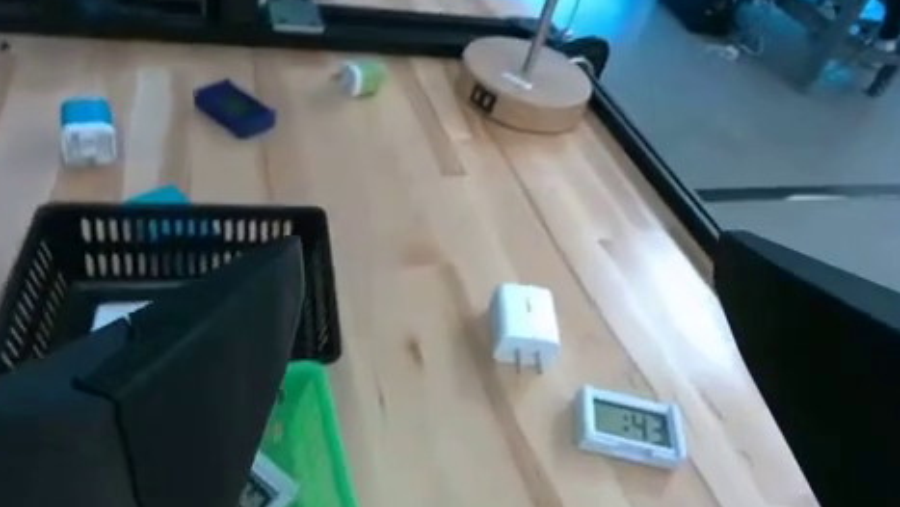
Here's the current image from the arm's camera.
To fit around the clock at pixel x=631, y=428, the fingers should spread 37 mm.
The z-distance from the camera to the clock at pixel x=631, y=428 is 365 mm.
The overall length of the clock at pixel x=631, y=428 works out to 65 mm.
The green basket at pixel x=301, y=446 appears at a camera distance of 303 mm.
